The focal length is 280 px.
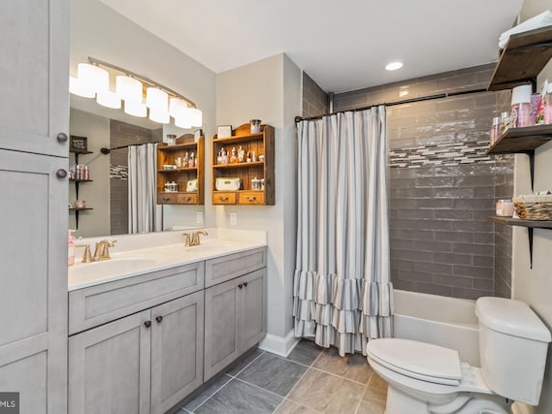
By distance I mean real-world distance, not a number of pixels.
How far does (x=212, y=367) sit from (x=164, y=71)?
7.43ft

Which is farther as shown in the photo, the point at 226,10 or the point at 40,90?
the point at 226,10

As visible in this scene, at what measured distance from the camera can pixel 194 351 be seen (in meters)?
1.72

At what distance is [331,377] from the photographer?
210 centimetres

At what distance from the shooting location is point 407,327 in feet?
7.63

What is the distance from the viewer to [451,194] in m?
2.82

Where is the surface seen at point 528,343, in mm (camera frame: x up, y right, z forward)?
(-614, 1129, 1302)

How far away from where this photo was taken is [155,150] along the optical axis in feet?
7.28

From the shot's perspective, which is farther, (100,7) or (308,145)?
(308,145)

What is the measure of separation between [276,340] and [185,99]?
2257 millimetres

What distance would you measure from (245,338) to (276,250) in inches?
29.7

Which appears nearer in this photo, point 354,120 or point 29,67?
point 29,67

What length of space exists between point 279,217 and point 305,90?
135cm

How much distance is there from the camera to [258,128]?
2.39 metres

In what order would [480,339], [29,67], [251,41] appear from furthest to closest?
1. [251,41]
2. [480,339]
3. [29,67]

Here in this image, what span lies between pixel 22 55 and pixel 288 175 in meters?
1.87

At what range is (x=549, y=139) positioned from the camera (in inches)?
53.7

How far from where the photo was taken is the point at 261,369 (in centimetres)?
217

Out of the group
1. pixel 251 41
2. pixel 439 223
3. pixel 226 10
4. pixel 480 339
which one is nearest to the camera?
pixel 480 339

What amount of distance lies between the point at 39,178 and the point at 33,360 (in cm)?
68

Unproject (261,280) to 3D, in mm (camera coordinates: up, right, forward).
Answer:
(-645, -133, 2422)

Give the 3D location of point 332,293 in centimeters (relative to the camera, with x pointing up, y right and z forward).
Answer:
(-74, 48, 240)

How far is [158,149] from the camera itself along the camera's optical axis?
2.25 meters
